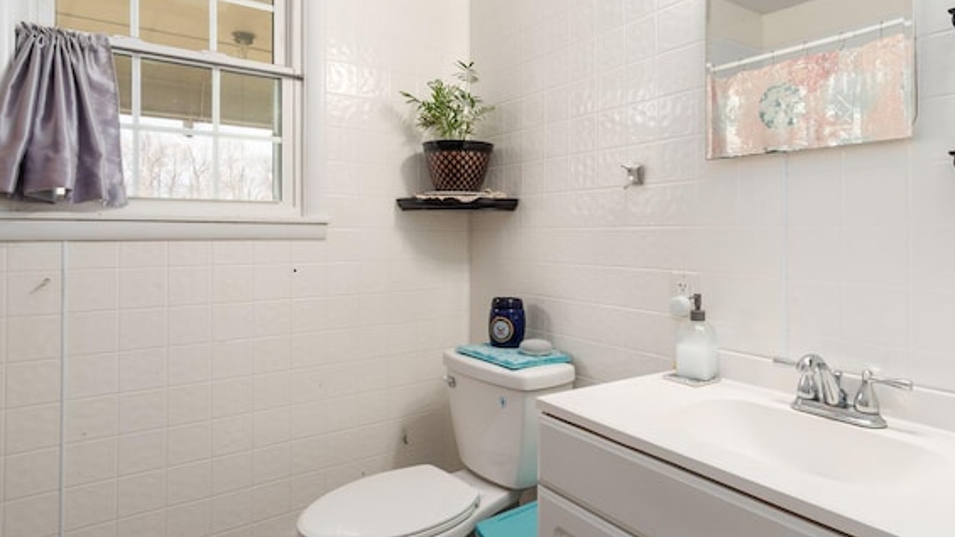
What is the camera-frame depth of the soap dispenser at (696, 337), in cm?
126.8
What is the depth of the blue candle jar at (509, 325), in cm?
180.8
